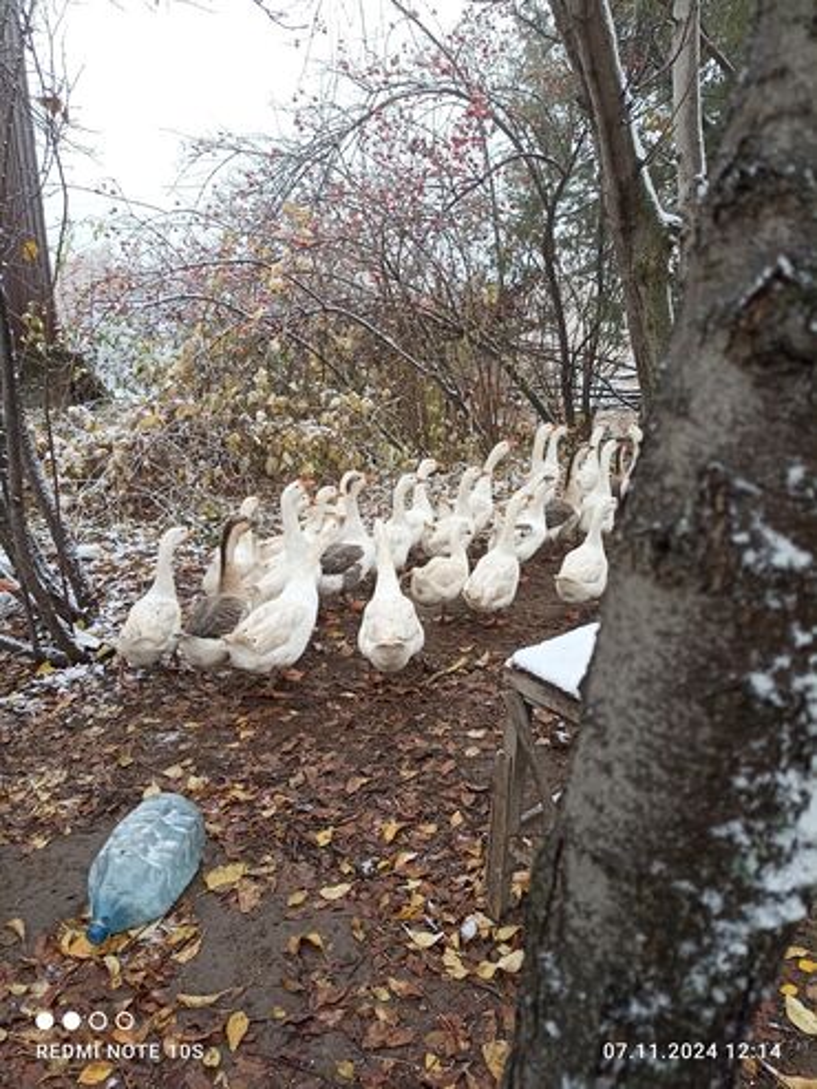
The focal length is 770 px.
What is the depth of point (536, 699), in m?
2.305
